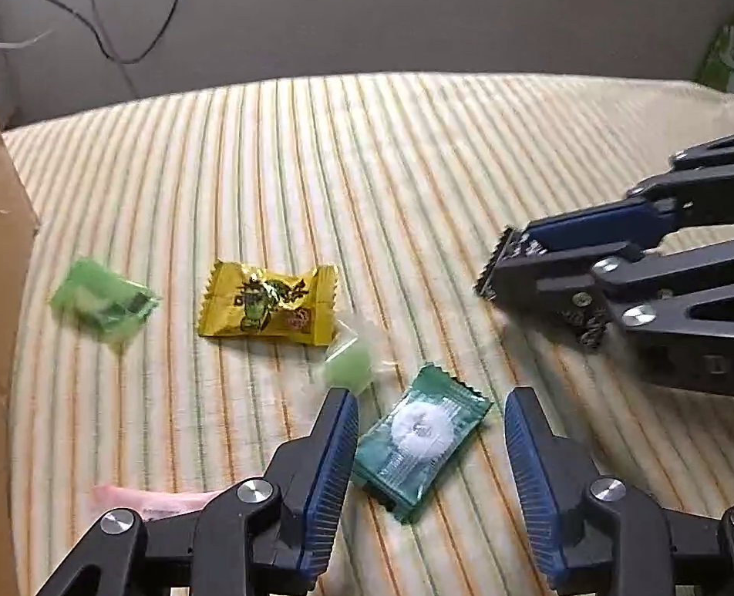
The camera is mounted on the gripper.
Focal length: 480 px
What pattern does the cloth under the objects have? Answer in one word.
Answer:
Striped
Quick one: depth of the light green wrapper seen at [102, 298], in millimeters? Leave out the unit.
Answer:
158
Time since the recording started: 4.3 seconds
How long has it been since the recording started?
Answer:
4.3 seconds
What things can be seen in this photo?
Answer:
Several small wrapped candies in green, yellow, pink and black wrappers lie on a cloth, with robot grippers, a brown box edge and a dark cable also in view.
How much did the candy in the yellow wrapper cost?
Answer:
I can't tell the candy's price from the photo.
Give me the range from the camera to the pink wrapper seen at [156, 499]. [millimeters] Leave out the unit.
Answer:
120
